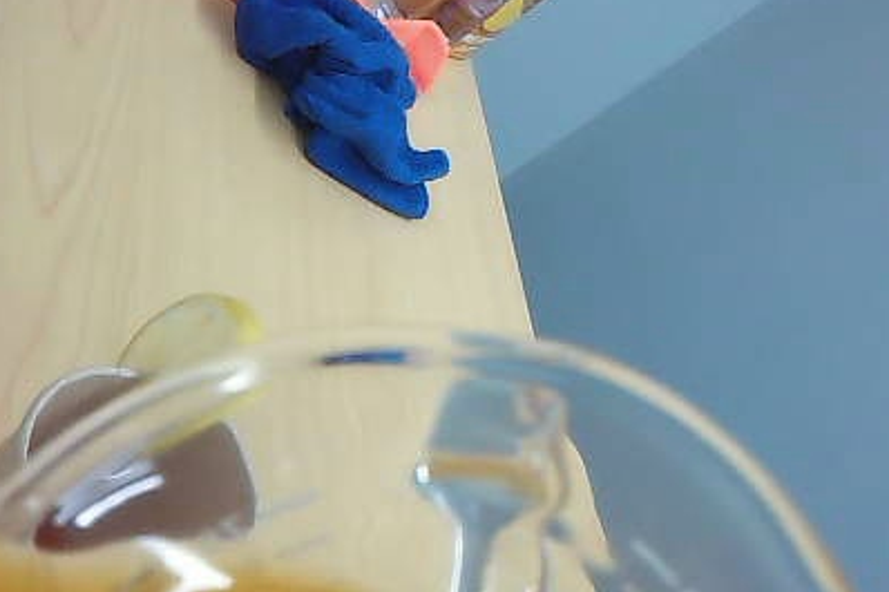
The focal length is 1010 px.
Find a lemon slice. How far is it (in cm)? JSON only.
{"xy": [202, 327], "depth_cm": 29.7}
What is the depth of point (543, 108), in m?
2.455
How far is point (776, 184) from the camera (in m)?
2.052
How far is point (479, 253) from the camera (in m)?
0.752
